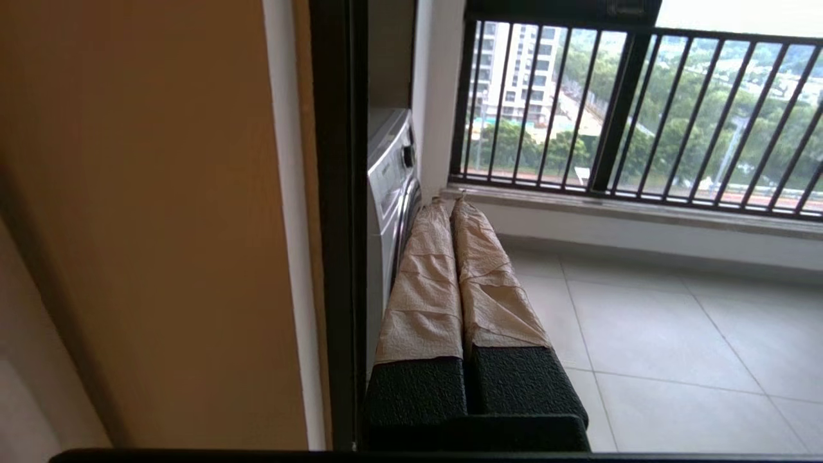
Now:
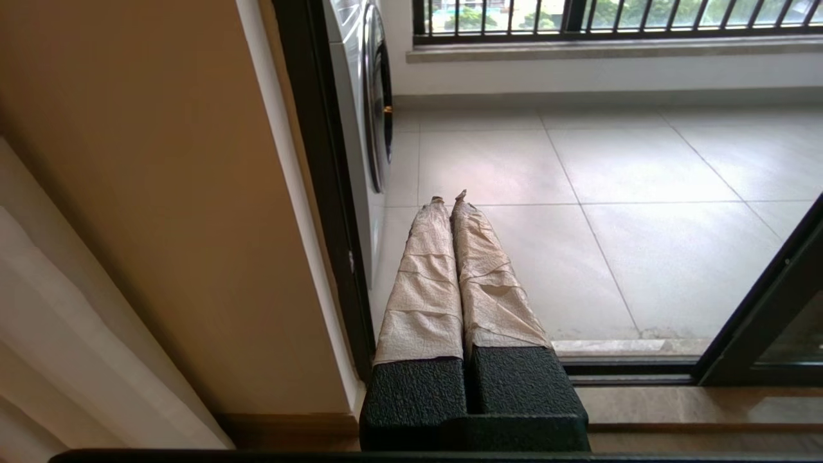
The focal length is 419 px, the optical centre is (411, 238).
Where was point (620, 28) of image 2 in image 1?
[643, 193]
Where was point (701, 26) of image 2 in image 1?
[722, 202]
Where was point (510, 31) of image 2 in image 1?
[540, 182]
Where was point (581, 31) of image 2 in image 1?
[606, 191]
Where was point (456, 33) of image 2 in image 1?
[489, 178]
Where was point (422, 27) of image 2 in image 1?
[458, 168]
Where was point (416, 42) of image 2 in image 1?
[451, 181]
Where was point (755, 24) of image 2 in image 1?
[774, 208]
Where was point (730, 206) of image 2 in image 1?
[751, 399]
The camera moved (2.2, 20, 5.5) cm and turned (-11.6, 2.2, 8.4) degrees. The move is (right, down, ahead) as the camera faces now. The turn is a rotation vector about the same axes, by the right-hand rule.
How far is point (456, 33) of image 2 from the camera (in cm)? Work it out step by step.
In image 1: (489, 178)
Lens distortion: small
Corrected for the turn = (489, 178) rotated by (11.6, -2.2, -8.4) degrees = (460, 78)
Shift in y = 78 - 33 = 45 px
Pixels from centre = 78 - 238 = -160 px
Depth = (focal length · move down - pixels from centre · move ahead) / shift = (419 · 20 - (-160) · 5.5) / 45 = (8380 - (-880)) / 45 = 9260 / 45 = 205.8 cm
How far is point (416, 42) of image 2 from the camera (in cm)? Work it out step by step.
In image 1: (451, 181)
Lens distortion: small
Corrected for the turn = (451, 181) rotated by (11.6, -2.2, -8.4) degrees = (421, 87)
Shift in y = 87 - 42 = 45 px
Pixels from centre = 87 - 238 = -151 px
Depth = (focal length · move down - pixels from centre · move ahead) / shift = (419 · 20 - (-151) · 5.5) / 45 = (8380 - (-830.5)) / 45 = 9210.5 / 45 = 204.7 cm
